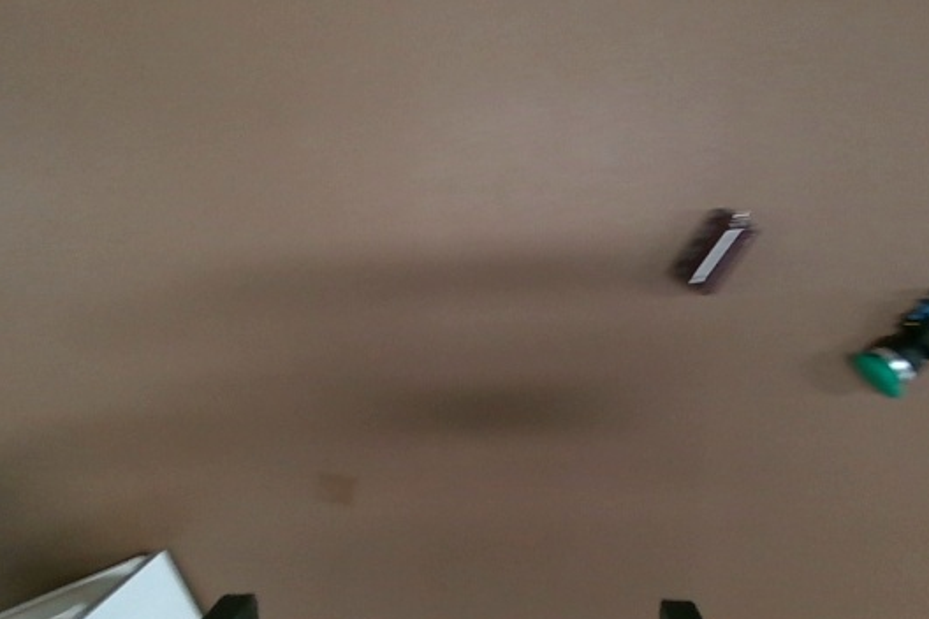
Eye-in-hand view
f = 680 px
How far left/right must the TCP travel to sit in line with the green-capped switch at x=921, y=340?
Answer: 28.4 centimetres to the right.
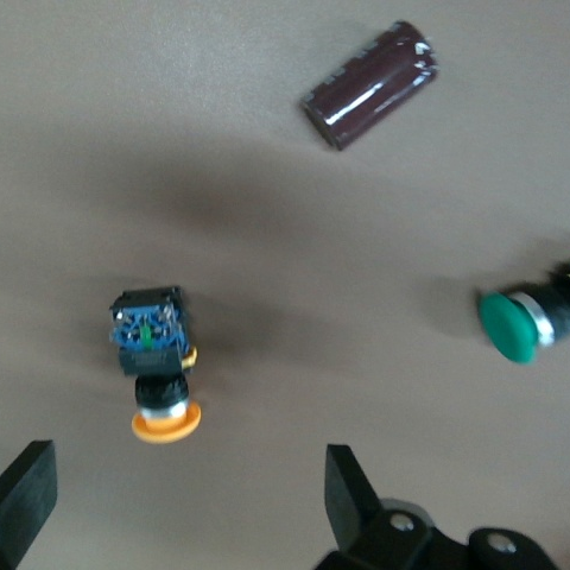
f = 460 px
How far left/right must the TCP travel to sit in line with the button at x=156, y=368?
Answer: 2.4 centimetres to the left.
